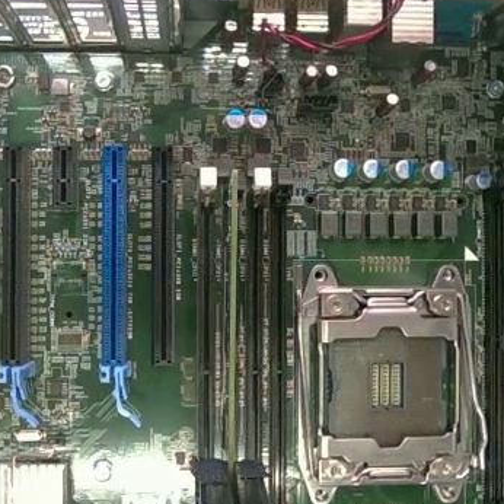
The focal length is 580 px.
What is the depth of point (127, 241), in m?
0.24
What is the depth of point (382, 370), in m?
0.25
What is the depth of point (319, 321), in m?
0.24
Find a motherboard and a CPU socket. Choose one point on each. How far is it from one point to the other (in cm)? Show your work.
Motherboard: pixel (136, 271), depth ≈ 24.5 cm
CPU socket: pixel (388, 404), depth ≈ 24.6 cm
Difference across the image ≈ 12.2 cm
Depth difference = 24.6 - 24.5 = 0.1 cm
Distance = √(difference across the image² + depth difference²) = √(12.2² + 0.1²) = 12.2 cm
